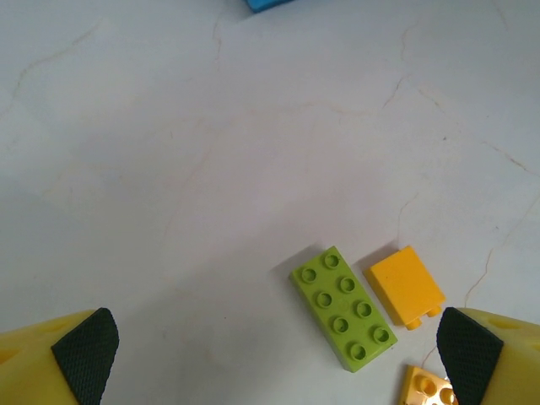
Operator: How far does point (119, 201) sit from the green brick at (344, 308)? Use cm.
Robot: 16.2
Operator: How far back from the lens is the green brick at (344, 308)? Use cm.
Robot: 18.7
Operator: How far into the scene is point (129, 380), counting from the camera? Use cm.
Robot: 18.6
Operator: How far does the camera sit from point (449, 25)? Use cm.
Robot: 30.3
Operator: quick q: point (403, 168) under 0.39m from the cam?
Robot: Yes
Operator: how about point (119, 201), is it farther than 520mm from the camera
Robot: No
